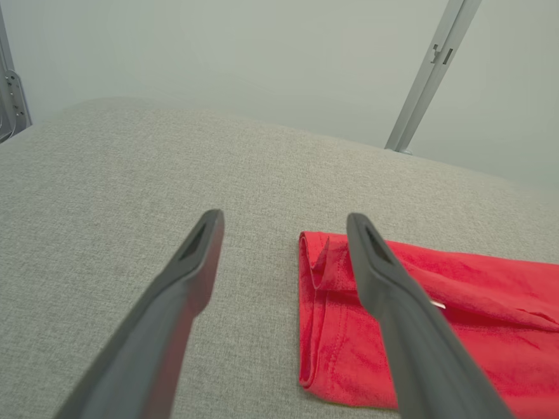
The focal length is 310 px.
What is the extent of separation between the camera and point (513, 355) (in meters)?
0.216

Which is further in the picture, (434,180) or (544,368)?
(434,180)

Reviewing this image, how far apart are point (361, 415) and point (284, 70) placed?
678 millimetres

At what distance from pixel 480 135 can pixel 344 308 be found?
0.777 m

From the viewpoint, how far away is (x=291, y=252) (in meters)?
0.263

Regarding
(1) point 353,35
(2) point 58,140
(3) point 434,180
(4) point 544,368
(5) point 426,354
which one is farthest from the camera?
(1) point 353,35

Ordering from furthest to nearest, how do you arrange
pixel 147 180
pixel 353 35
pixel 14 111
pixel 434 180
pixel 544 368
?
pixel 14 111 → pixel 353 35 → pixel 434 180 → pixel 147 180 → pixel 544 368

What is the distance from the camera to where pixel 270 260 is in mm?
252

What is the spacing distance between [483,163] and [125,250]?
2.990 ft

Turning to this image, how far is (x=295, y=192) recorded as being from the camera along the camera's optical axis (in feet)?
1.074

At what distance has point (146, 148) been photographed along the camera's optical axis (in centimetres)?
34.4

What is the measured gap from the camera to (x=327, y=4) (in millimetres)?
620

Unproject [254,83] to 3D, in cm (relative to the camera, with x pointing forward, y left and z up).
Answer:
(72.0, 6.0, 29.4)

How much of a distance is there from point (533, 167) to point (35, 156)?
3.535 ft

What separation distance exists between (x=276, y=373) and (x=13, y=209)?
24.7 cm

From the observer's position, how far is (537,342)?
22.7cm

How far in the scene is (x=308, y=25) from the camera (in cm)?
64.5

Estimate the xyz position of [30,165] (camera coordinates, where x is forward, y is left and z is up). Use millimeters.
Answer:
(297, 246, 44)

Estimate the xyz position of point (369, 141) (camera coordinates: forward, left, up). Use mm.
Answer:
(799, -230, 177)

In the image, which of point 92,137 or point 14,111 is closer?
point 92,137

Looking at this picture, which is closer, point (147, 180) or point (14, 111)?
point (147, 180)

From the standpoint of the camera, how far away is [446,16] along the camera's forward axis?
62.4 cm

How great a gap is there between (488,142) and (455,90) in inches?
7.23
